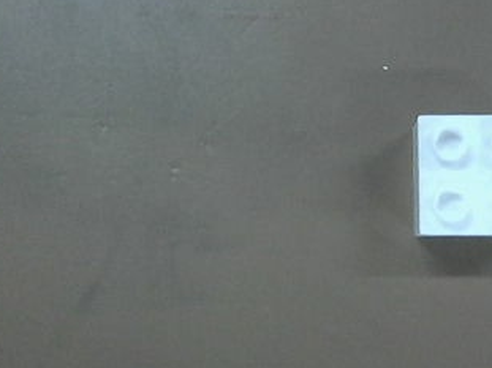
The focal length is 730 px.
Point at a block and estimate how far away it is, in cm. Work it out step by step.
Pixel: (476, 163)
Opposite edges: (479, 116), (479, 236)
Span in the image = 236 - 116 = 120 px
True span ≈ 3.2 cm
Depth = focal length * true span / span in the image = 730 * 3.2 / 120 = 19.5 cm
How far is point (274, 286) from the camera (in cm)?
21.0
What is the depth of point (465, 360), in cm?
20.5
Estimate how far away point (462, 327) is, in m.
0.21
